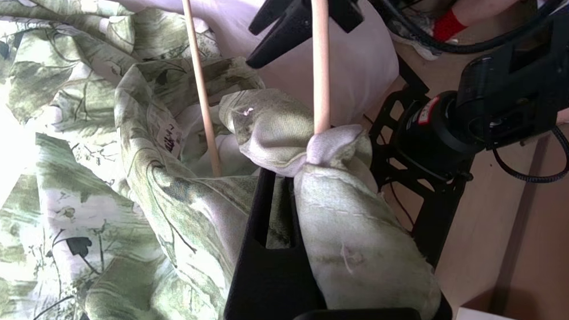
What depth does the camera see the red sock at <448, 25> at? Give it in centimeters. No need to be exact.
around 128 cm

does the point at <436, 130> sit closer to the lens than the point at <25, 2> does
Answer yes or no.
no

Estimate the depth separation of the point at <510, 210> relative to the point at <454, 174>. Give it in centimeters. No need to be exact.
around 94 cm

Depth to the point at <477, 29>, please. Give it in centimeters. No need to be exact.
around 137 cm

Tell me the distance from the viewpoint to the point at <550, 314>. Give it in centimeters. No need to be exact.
around 128 cm

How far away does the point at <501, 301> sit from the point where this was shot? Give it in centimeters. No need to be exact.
around 131 cm

